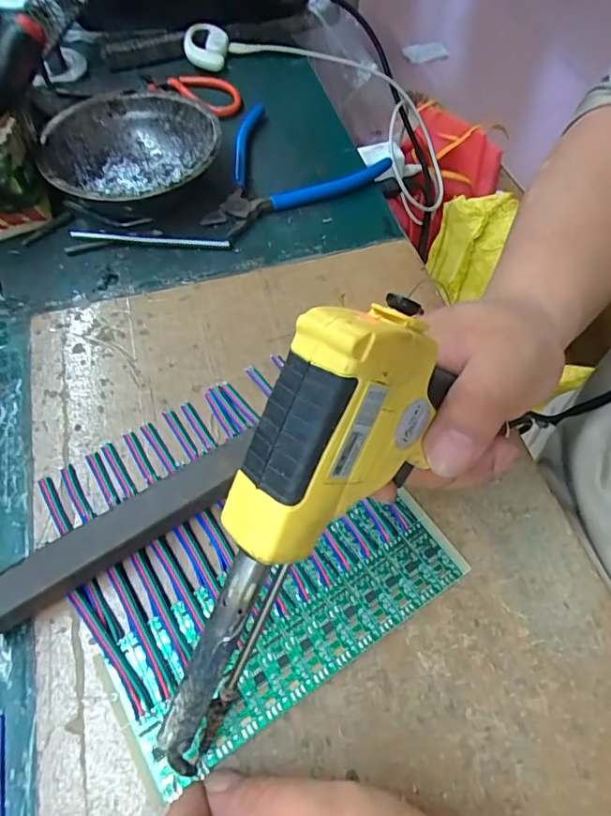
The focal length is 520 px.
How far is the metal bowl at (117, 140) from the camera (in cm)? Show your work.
Edges: (36, 152), (220, 142)
Physical size across the view: about 13.8 cm
Apparent size = sqrt((220 - 36)^2 + (152 - 142)^2) = 184 px
Distance from the camera = focal length * physical size / apparent size = 520 * 13.8 / 184 = 39.0 cm
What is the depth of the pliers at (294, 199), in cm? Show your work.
Edges: (244, 118), (384, 174)
Physical size across the view: about 12.0 cm
Apparent size = sqrt((384 - 244)^2 + (174 - 118)^2) = 151 px
Distance from the camera = focal length * physical size / apparent size = 520 * 12.0 / 151 = 41.3 cm
